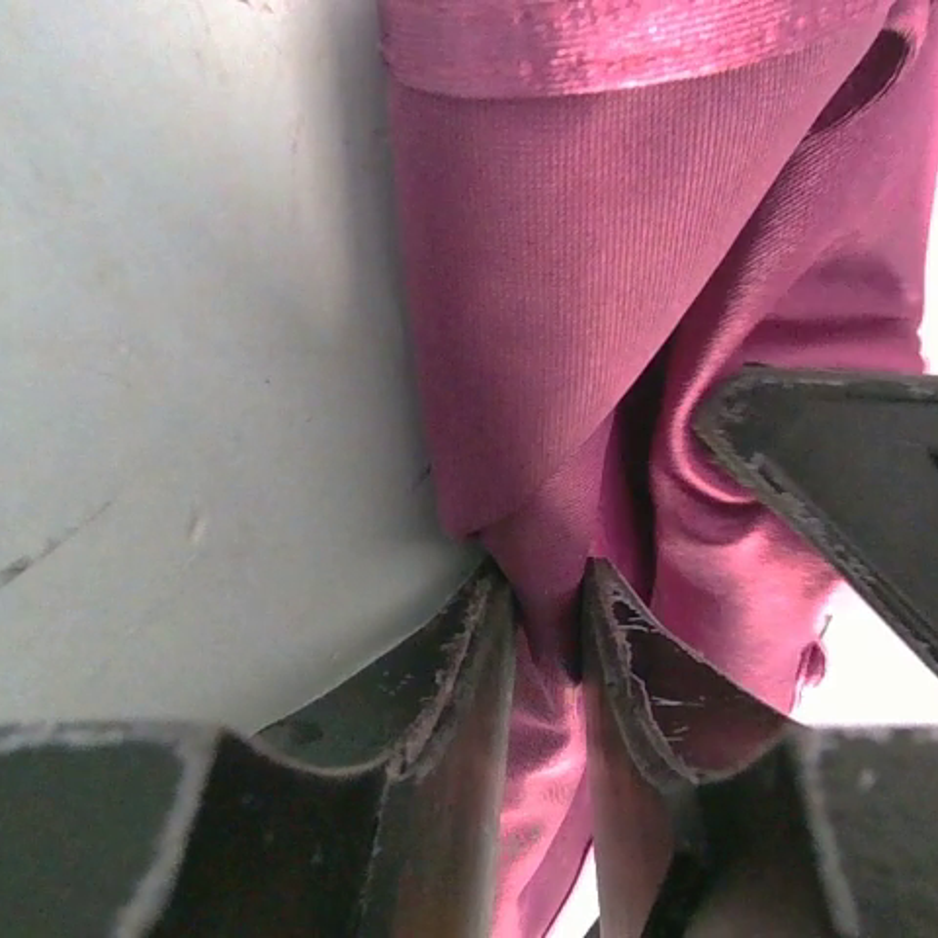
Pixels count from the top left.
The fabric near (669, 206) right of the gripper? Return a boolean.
true

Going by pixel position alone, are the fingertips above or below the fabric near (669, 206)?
below

